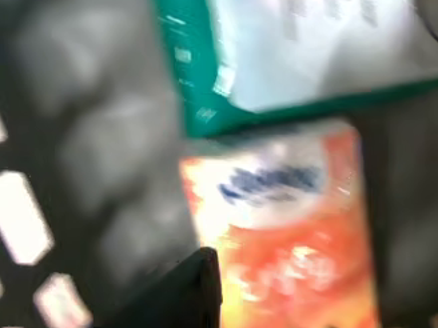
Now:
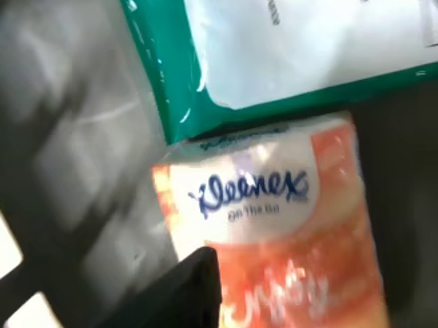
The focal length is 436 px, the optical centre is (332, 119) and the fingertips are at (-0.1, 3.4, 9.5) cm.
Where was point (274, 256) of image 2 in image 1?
[287, 239]
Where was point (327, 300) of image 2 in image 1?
[330, 277]
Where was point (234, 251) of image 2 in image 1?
[253, 234]
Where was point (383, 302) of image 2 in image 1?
[374, 279]
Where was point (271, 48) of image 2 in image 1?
[286, 60]
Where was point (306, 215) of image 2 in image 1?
[316, 204]
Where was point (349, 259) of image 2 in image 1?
[348, 242]
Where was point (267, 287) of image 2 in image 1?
[280, 265]
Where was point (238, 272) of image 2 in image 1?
[255, 253]
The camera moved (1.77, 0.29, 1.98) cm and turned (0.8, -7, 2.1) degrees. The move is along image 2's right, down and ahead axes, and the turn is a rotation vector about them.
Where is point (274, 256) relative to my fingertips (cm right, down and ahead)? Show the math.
In image 1: (287, 239)
Lens distortion: small
Without the rotation = (287, 239) rotated by (-0.8, 7, -2.1) degrees = (345, 246)
Parallax in x = 345 − 274 = 71 px
Pixels from centre = 345 − 332 = 13 px
Depth = (focal length × move right − pixels from centre × move ahead) ÷ parallax = (436 × 1.77 − 13 × 1.98) ÷ 71 = (771.72 − 25.74) ÷ 71 = 745.98 ÷ 71 = 10.5 cm
Right of the camera = (x − centre x) × depth ÷ focal length = (274 − 332) × 10.5 ÷ 436 = -1.4 cm
Down from the camera = (y − centre y) × depth ÷ focal length = (256 − 119) × 10.5 ÷ 436 = 3.3 cm
Offset = (right, down, depth) − fingertips = (-1.4, 3.3, 10.5) − (-0.1, 3.4, 9.5) = (-1.3, -0.1, 1.0) cm
If I closed now, would that point be between the fingertips? maybe
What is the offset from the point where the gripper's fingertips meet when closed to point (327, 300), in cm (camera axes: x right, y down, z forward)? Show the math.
In image 1: (330, 277)
Lens distortion: small
Without the rotation = (330, 277) rotated by (-0.8, 7, -2.1) degrees = (390, 284)
Parallax in x = 390 − 327 = 63 px
Pixels from centre = 390 − 332 = 58 px
Depth = (focal length × move right − pixels from centre × move ahead) ÷ parallax = (436 × 1.77 − 58 × 1.98) ÷ 63 = (771.72 − 114.84) ÷ 63 = 656.88 ÷ 63 = 10.4 cm
Right of the camera = (x − centre x) × depth ÷ focal length = (327 − 332) × 10.4 ÷ 436 = -0.1 cm
Down from the camera = (y − centre y) × depth ÷ focal length = (300 − 119) × 10.4 ÷ 436 = 4.3 cm
Offset = (right, down, depth) − fingertips = (-0.1, 4.3, 10.4) − (-0.1, 3.4, 9.5) = (0.0, 0.9, 0.9) cm
If I closed now, would that point be between the fingertips? maybe
